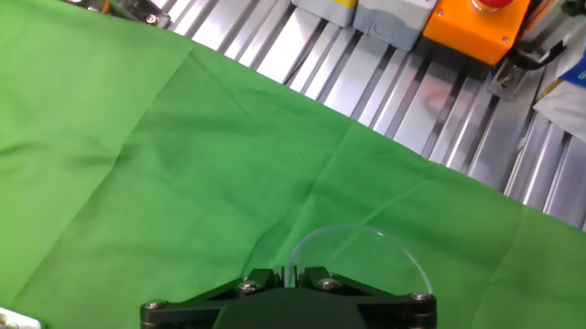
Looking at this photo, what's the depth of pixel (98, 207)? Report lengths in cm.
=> roughly 38.2cm
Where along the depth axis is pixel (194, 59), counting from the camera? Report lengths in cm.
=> roughly 42.6cm
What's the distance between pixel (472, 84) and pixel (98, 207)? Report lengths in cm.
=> roughly 39.1cm
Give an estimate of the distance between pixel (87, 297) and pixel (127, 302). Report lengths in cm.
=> roughly 3.5cm
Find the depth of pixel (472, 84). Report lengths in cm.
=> roughly 43.7cm
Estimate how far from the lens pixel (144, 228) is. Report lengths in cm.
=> roughly 37.8cm
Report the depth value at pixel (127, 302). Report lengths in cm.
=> roughly 35.9cm
